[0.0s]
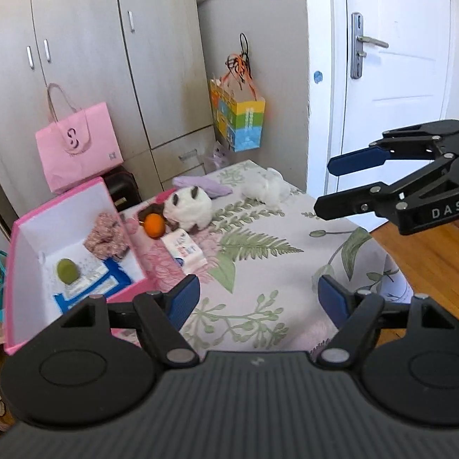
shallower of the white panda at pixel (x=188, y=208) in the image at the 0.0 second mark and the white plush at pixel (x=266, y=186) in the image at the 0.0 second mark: the white panda
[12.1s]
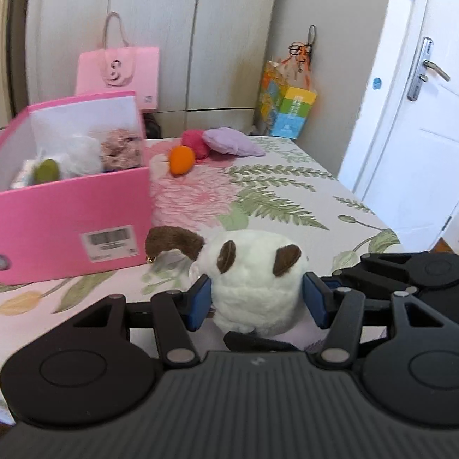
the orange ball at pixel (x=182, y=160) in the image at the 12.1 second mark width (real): 1.6 inches
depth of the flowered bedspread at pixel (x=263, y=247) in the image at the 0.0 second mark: 16.6 inches
